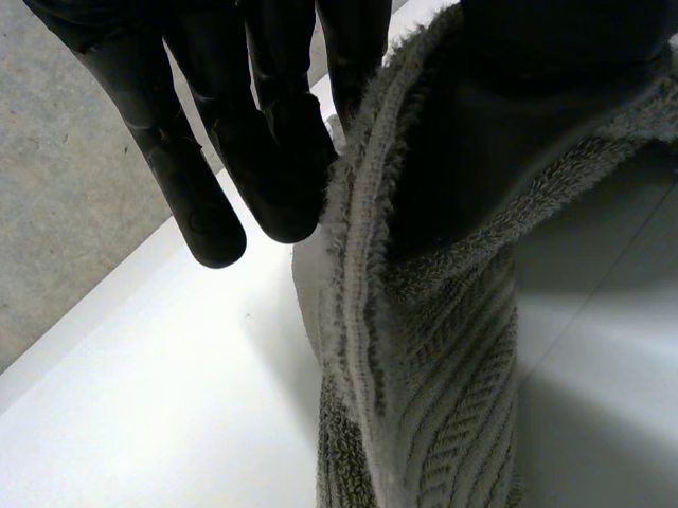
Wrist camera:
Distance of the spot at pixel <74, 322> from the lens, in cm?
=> 48.0 cm, roughly.
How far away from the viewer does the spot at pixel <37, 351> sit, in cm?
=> I'd say 48.2 cm.
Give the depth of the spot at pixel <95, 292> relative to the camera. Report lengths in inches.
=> Close to 20.6 in.
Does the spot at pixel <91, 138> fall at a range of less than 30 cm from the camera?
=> No.
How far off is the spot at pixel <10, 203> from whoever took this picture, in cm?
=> Roughly 48.3 cm from the viewpoint.
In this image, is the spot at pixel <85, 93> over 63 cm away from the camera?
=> No.
